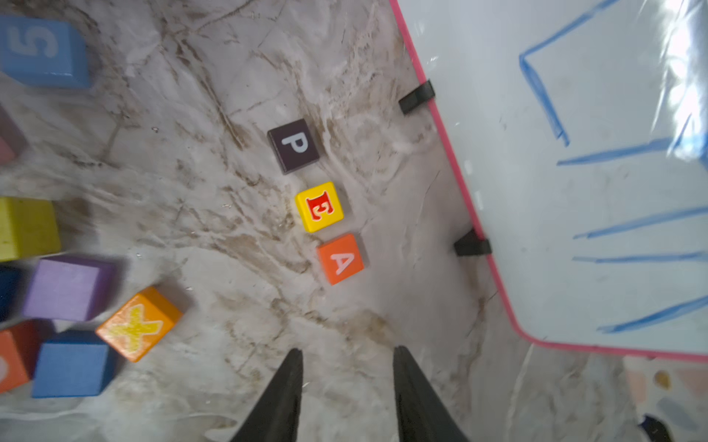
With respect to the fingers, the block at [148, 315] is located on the left.
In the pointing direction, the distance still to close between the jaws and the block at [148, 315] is 0.045 m.
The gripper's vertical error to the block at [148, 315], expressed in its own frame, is 0.026 m down.
